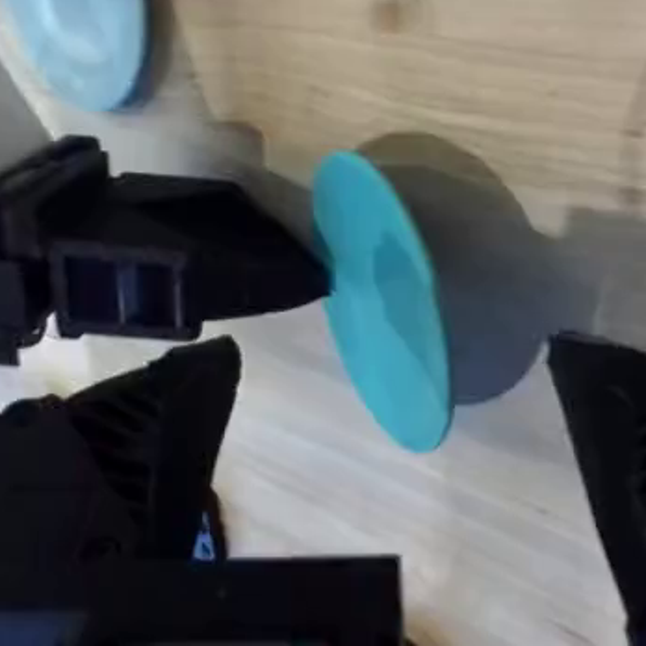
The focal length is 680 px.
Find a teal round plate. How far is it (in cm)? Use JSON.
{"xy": [383, 301], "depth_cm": 24.6}
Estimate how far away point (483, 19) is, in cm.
21.7
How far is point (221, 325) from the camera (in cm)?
37.1
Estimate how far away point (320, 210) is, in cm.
27.9
